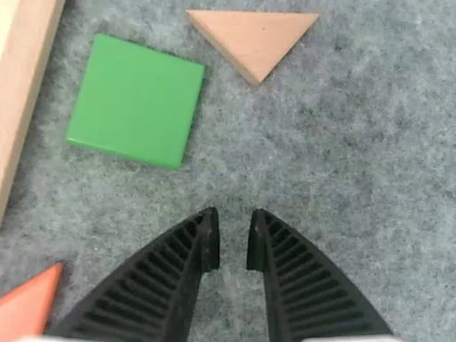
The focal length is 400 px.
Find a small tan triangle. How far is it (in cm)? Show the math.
Position in the image: (254, 39)
Edges: (249, 82), (252, 11)
Span in pixels = sqrt((252 - 249)**2 + (82 - 11)**2) = 71 px
True span ~ 2.3 cm
Distance from the camera = focal length * true span / span in pixels = 400 * 2.3 / 71 = 13.0 cm
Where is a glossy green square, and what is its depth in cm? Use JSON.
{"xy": [136, 100], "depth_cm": 12.0}
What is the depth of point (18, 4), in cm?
11.5
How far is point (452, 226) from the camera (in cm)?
15.7
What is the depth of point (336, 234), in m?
0.14
